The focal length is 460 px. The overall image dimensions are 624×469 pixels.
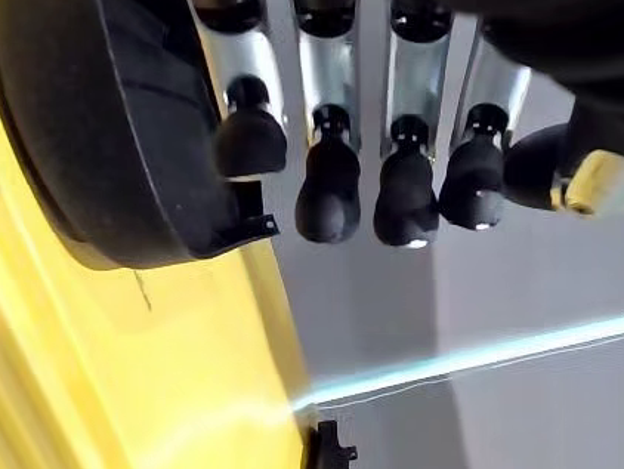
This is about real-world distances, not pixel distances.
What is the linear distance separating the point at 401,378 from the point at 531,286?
0.329m

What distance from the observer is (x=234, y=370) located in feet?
1.043

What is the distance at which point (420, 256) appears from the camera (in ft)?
2.867

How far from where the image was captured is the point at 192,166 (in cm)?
22.5

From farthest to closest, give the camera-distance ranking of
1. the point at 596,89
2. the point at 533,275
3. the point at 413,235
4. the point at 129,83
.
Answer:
the point at 533,275 > the point at 129,83 > the point at 413,235 > the point at 596,89

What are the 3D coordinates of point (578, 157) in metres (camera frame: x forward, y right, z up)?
(0.081, 0.048, 0.014)

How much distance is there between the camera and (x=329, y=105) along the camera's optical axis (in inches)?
5.32

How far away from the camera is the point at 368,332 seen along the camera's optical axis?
921mm

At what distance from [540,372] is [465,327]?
0.687 feet

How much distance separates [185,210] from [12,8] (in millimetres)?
84

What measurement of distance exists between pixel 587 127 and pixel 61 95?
0.141 meters

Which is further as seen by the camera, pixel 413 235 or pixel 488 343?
pixel 488 343

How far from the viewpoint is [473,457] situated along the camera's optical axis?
0.989 m

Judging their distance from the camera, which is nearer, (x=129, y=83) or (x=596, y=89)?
(x=596, y=89)

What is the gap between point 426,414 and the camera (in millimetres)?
966

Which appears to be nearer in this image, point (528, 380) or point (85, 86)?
point (85, 86)

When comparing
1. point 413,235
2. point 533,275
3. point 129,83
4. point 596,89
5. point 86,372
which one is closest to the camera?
point 596,89

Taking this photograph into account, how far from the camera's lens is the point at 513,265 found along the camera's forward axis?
0.872 metres

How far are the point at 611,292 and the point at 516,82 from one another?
3.166 feet

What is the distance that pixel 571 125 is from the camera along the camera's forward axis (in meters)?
0.080

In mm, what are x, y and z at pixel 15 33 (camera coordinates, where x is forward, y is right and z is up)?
(150, -84, 57)

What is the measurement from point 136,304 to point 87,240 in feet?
0.140

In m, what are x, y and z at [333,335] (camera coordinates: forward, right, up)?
(0.925, 0.044, -0.205)
